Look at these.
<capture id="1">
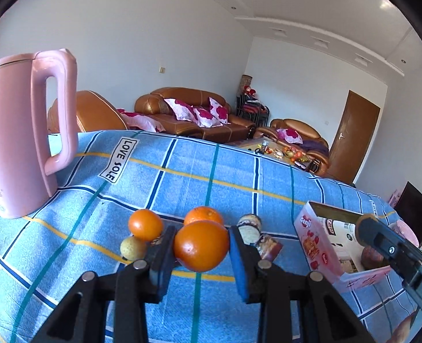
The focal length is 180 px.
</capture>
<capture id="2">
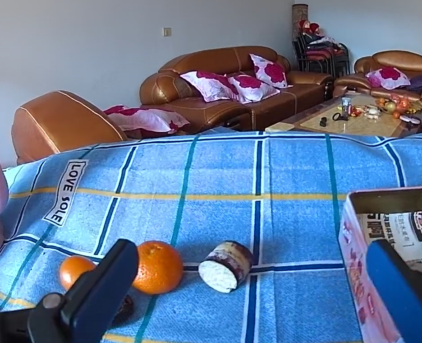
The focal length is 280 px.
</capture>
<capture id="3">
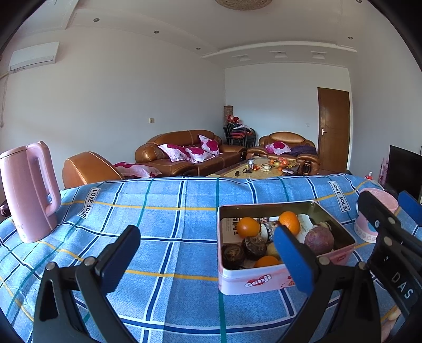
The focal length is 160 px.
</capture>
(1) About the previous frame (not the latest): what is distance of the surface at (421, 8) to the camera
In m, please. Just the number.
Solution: 2.451
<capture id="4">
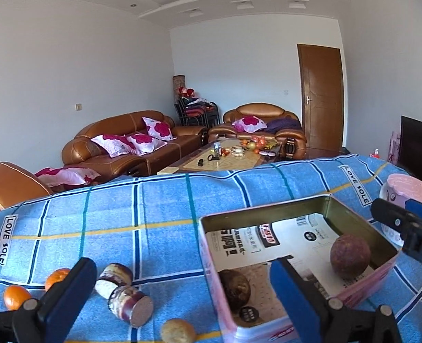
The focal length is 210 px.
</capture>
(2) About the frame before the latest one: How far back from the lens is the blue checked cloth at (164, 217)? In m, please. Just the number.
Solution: 0.311
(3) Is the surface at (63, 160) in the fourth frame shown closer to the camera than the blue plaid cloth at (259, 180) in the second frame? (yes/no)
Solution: No
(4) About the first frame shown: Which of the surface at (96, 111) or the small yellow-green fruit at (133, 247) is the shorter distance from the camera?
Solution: small yellow-green fruit at (133, 247)
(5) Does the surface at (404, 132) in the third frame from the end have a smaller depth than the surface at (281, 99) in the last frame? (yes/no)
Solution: Yes
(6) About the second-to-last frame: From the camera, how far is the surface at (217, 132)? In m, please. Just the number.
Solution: 4.099
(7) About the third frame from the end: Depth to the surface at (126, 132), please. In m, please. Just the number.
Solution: 1.256
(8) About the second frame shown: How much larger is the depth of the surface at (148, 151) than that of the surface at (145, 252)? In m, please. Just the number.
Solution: 0.127
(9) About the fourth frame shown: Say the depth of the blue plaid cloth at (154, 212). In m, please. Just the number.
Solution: 0.273
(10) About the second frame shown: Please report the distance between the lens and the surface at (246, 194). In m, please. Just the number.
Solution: 0.277
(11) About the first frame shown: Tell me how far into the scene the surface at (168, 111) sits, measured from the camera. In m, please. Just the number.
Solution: 2.136
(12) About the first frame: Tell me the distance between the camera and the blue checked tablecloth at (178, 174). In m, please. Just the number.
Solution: 0.273
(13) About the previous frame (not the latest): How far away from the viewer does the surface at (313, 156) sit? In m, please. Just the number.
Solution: 2.601
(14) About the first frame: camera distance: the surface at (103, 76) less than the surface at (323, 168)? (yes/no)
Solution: Yes
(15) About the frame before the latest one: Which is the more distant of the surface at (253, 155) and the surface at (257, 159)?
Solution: surface at (253, 155)
